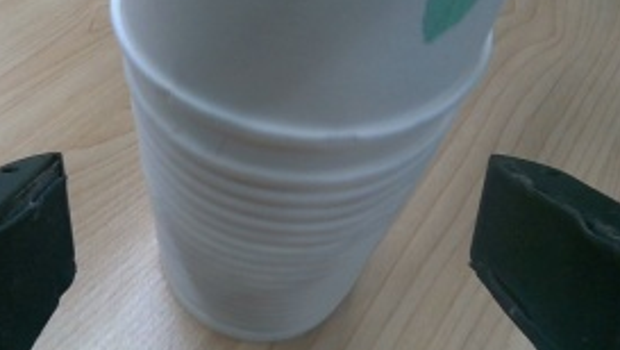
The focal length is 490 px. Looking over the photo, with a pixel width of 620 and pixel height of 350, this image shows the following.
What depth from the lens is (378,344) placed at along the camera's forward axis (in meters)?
0.173

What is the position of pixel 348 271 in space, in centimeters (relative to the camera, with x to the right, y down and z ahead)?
(1.0, 2.7, 13.8)

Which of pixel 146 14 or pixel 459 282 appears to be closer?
pixel 146 14

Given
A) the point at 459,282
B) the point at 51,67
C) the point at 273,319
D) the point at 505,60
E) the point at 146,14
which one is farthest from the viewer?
the point at 505,60

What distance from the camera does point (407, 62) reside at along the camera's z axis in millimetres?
74

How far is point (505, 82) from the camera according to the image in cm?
26.0

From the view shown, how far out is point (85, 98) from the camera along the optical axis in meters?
0.212

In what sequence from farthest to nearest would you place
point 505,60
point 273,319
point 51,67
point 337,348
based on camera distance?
point 505,60 → point 51,67 → point 337,348 → point 273,319

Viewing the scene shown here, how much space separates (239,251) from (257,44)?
57 millimetres

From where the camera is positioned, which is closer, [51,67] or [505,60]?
[51,67]

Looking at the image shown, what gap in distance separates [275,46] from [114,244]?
0.135 m

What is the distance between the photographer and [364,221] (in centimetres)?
10.8

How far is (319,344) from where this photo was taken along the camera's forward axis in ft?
0.556

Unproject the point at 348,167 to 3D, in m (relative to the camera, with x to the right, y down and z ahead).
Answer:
(0.006, -0.001, 0.088)

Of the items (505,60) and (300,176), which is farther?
(505,60)

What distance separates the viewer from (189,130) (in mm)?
85

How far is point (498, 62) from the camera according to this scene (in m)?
0.269

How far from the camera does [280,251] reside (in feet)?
0.358

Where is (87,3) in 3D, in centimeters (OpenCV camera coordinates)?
(-11.7, -9.1, 24.8)

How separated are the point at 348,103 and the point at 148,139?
0.150ft

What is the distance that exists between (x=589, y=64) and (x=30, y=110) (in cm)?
27.9

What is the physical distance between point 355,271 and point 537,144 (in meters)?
0.135
